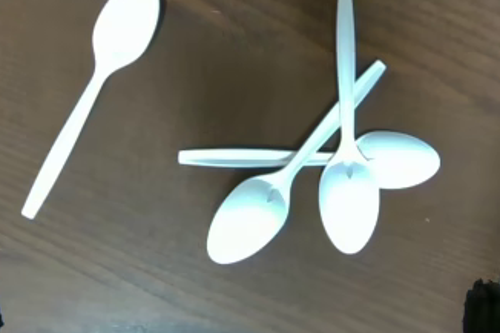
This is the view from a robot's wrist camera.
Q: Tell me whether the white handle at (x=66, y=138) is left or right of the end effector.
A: left
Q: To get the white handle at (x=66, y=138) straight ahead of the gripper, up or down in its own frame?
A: down
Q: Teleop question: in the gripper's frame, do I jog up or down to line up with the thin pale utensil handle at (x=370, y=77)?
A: down
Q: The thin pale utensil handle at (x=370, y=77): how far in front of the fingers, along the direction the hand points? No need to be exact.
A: 24 centimetres
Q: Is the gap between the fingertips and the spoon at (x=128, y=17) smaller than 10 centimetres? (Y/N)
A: N
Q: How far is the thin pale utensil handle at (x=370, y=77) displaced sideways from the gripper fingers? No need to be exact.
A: right 10 centimetres
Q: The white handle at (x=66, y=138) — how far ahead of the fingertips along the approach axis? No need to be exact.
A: 21 centimetres
